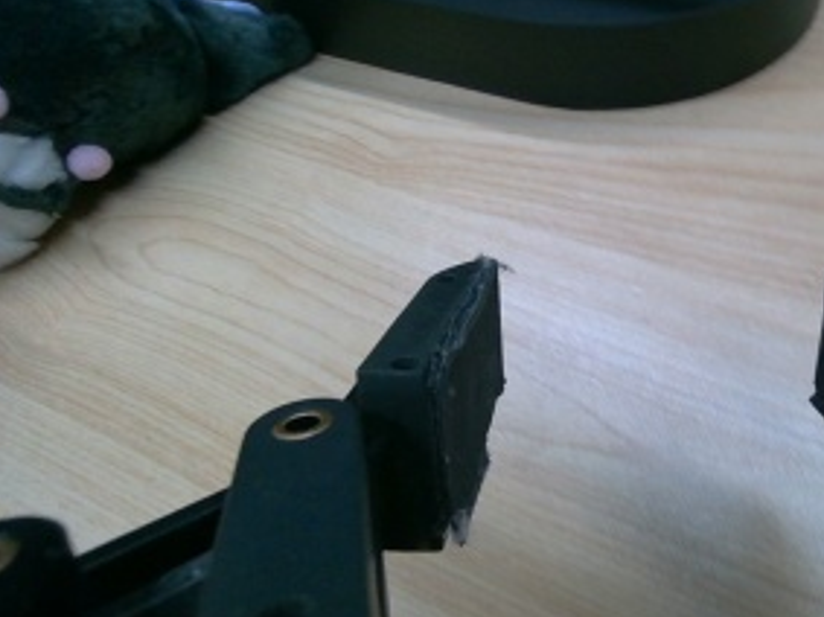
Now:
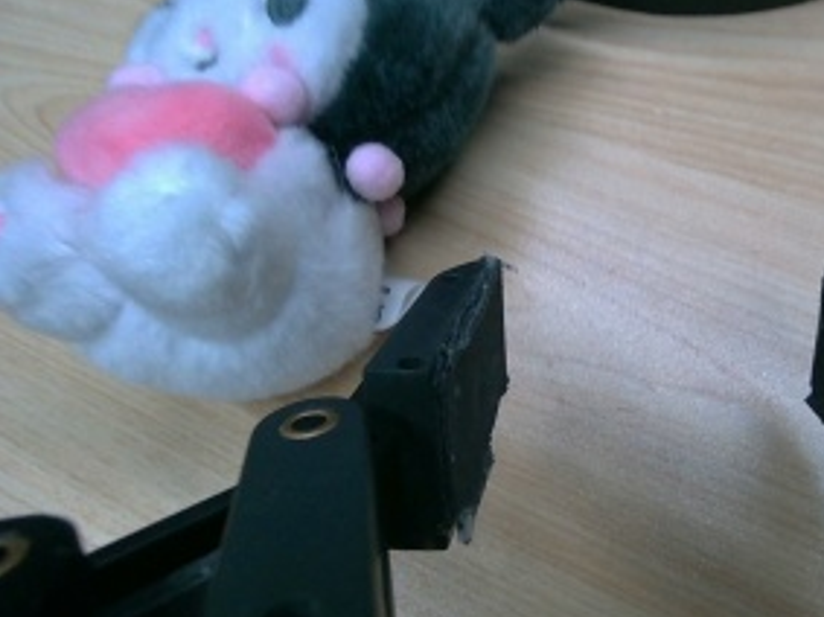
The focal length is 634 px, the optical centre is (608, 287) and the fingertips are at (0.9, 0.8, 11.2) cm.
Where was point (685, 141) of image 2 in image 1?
[592, 222]
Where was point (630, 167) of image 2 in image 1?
[540, 246]
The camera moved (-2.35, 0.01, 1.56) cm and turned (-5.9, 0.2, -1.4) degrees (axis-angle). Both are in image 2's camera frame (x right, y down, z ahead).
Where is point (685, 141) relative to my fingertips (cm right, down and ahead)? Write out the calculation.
Same point in image 1: (592, 222)
Lens distortion: small
Without the rotation = (592, 222) rotated by (5.9, -0.2, 1.4) degrees = (592, 155)
Disparity in x = 592 - 685 = -93 px
Pixels from centre = 592 - 608 = -16 px
Depth = (focal length × move right - pixels from centre × move ahead) / disparity = (634 × (-2.35) - (-16) × 1.56) / (-93) = (-1489.9 - (-24.96)) / (-93) = -1464.94 / (-93) = 15.8 cm
Right of the camera = (x - centre x) × depth / focal length = (685 - 608) × 15.8 / 634 = 1.9 cm
Down from the camera = (y - centre y) × depth / focal length = (141 - 287) × 15.8 / 634 = -3.6 cm
From the fingertips = (right, down, depth) - fingertips = (1.9, -3.6, 15.8) - (0.9, 0.8, 11.2) = (1.0, -4.4, 4.6) cm
Would closing now pinch that exact spot? no
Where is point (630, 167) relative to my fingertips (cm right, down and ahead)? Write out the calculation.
Same point in image 1: (540, 246)
Lens distortion: small
Without the rotation = (540, 246) rotated by (5.9, -0.2, 1.4) degrees = (539, 178)
Disparity in x = 539 - 630 = -91 px
Pixels from centre = 539 - 608 = -69 px
Depth = (focal length × move right - pixels from centre × move ahead) / disparity = (634 × (-2.35) - (-69) × 1.56) / (-91) = (-1489.9 - (-107.64)) / (-91) = -1382.26 / (-91) = 15.2 cm
Right of the camera = (x - centre x) × depth / focal length = (630 - 608) × 15.2 / 634 = 0.5 cm
Down from the camera = (y - centre y) × depth / focal length = (167 - 287) × 15.2 / 634 = -2.9 cm
From the fingertips = (right, down, depth) - fingertips = (0.5, -2.9, 15.2) - (0.9, 0.8, 11.2) = (-0.4, -3.7, 4.0) cm
Would closing now pinch that exact spot? no
